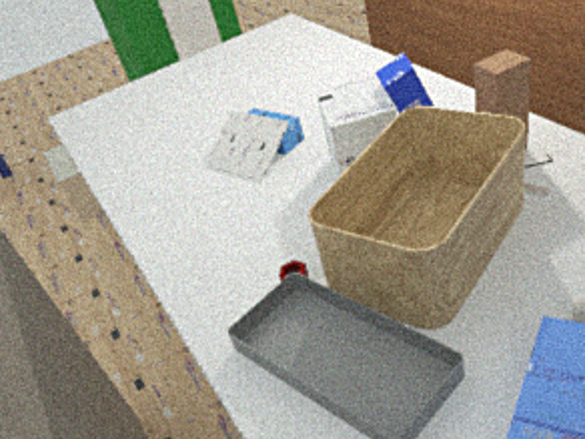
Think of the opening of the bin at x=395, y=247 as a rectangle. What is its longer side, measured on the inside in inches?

9.6 inches.

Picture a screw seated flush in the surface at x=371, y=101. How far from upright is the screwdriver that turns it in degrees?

0 deg.

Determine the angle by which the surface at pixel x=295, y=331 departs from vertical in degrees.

90 deg.

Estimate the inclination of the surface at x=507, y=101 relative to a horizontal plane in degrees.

90 deg.

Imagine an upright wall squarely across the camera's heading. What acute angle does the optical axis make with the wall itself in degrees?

54 deg.

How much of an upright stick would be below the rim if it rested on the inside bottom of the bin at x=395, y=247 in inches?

4.3 inches.

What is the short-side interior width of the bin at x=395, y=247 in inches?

6.1 inches.

